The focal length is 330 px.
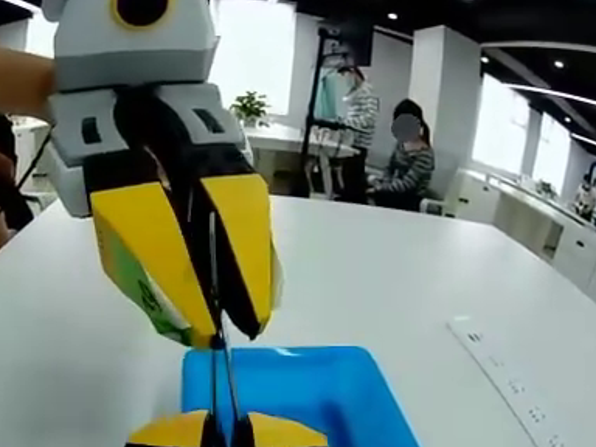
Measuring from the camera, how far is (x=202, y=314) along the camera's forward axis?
0.217 feet

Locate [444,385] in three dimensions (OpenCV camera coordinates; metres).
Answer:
(0.142, 0.139, 0.252)

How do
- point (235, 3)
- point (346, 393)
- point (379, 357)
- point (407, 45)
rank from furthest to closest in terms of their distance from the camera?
1. point (407, 45)
2. point (235, 3)
3. point (379, 357)
4. point (346, 393)

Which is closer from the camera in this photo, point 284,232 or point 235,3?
point 284,232

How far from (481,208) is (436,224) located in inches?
94.60

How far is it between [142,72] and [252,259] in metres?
0.110

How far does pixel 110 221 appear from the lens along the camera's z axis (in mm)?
71

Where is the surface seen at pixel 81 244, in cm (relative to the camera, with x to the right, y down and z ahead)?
(-28.5, 2.1, 36.6)

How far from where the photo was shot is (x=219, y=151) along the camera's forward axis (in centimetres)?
11.1

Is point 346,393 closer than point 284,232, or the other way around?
point 346,393

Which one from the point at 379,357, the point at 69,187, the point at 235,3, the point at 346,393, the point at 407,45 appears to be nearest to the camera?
the point at 69,187

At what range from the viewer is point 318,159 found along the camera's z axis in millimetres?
2233

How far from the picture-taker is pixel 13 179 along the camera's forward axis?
0.813 m

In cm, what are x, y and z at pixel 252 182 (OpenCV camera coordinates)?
(-1.4, -1.3, 10.2)

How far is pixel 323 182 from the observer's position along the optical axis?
7.567 ft

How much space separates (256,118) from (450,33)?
2744 mm

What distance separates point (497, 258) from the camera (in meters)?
0.631

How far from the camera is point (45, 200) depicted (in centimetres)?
87.3

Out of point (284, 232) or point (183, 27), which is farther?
point (284, 232)

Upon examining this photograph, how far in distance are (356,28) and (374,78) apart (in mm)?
2825

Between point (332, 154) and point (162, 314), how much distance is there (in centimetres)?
220.6

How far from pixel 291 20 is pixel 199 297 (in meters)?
4.619

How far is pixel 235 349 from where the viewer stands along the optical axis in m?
0.181
